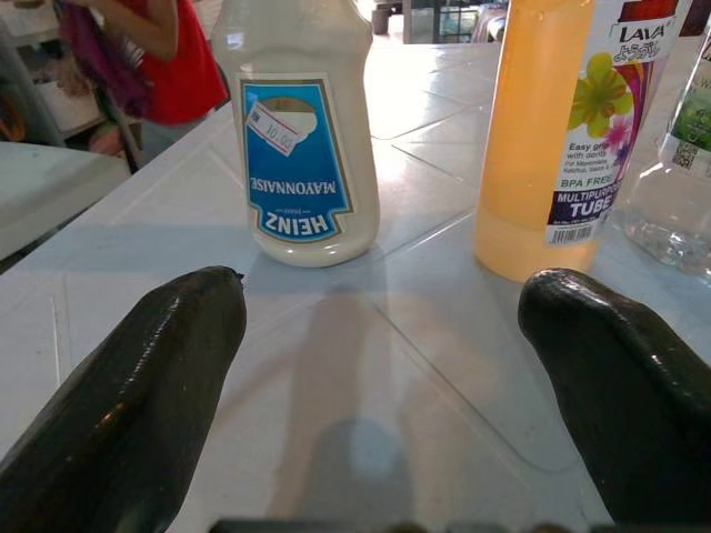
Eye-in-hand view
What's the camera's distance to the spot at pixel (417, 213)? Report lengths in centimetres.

~24.7 centimetres.

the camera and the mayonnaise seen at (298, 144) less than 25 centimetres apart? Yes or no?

Yes.

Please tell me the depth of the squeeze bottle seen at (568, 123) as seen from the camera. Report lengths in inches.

~5.8 inches.

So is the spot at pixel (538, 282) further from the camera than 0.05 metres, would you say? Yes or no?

Yes.

